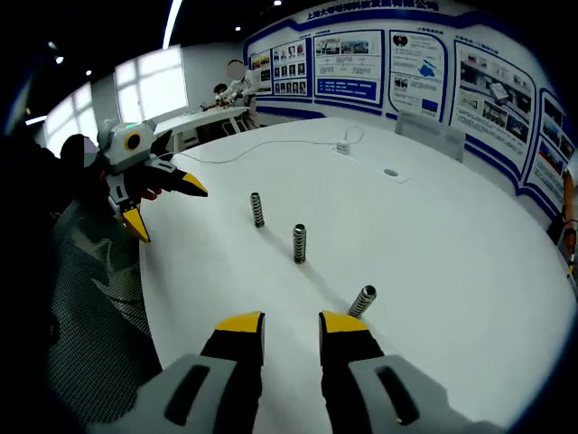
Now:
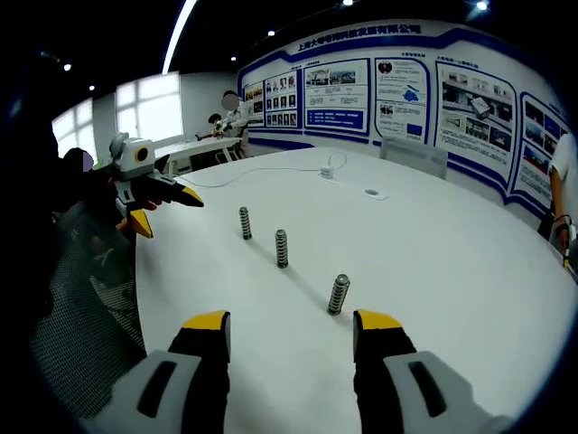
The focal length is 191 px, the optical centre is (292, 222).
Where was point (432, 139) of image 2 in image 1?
[447, 117]
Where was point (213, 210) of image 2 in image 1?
[221, 191]
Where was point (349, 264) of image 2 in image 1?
[371, 260]
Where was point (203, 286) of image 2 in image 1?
[214, 285]
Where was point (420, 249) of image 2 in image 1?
[440, 244]
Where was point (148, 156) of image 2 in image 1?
[140, 143]
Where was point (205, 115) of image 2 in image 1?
[210, 85]
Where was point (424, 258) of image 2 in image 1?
[444, 255]
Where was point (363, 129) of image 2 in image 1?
[376, 101]
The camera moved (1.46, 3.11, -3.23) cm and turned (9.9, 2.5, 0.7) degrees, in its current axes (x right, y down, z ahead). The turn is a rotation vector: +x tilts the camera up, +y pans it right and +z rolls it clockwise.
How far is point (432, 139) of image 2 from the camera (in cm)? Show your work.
Match in image 1: (447, 117)
Lens distortion: too large to triangulate
Depth by eye: about 145.4 cm
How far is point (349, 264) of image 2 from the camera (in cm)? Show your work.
Match in image 1: (371, 260)
Lens distortion: too large to triangulate
Depth by eye: about 27.4 cm
